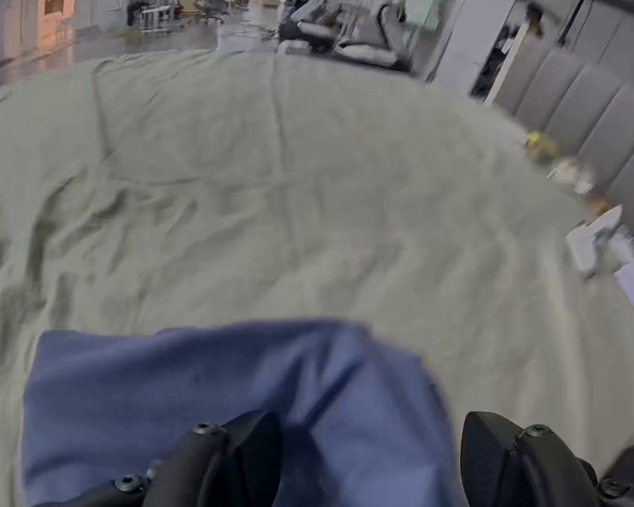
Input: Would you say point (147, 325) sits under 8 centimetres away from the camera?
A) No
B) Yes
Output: A
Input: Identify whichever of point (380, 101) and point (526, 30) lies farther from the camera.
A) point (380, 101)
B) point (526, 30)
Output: B
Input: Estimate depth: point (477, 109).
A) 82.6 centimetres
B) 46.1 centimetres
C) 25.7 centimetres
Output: A
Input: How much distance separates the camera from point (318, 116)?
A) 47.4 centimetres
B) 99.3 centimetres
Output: A
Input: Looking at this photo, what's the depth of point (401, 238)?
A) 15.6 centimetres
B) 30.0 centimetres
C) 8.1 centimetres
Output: B
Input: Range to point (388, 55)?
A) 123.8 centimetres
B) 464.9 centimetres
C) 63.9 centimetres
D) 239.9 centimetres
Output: D
